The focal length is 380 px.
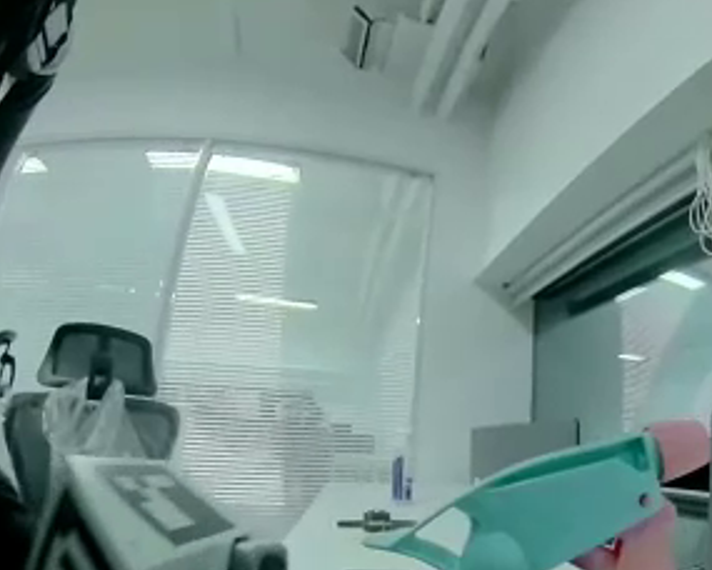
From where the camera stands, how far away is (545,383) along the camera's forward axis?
5.223 feet

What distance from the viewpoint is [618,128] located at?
0.877 meters

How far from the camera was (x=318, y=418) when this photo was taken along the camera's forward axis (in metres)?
1.617

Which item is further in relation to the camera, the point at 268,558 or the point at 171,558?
the point at 268,558

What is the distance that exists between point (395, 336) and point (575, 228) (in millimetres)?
898

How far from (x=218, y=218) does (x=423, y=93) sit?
118.5 centimetres

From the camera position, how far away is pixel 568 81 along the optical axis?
1.267 meters

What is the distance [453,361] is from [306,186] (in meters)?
1.101

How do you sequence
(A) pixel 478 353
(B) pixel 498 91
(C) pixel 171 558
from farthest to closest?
(B) pixel 498 91 → (A) pixel 478 353 → (C) pixel 171 558

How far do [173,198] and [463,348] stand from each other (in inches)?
61.51

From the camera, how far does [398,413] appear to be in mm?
1620

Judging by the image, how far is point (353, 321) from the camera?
5.806 ft

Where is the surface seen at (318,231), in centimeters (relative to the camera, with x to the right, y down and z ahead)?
(-17.4, -24.9, 191.4)

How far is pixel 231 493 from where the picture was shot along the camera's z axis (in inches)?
59.48

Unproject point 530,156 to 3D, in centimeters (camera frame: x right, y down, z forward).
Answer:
(64.8, -55.0, 145.9)

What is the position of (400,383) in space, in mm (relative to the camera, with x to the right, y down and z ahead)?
(187, 430, 1669)

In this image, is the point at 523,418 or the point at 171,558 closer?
the point at 171,558

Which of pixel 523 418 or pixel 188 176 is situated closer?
pixel 523 418

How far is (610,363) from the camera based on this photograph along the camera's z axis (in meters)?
1.275

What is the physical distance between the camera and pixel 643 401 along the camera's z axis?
3.443 ft

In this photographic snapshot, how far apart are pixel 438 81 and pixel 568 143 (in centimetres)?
110.7

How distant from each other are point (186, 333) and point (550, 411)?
1682 millimetres

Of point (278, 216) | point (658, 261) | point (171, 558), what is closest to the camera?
point (171, 558)
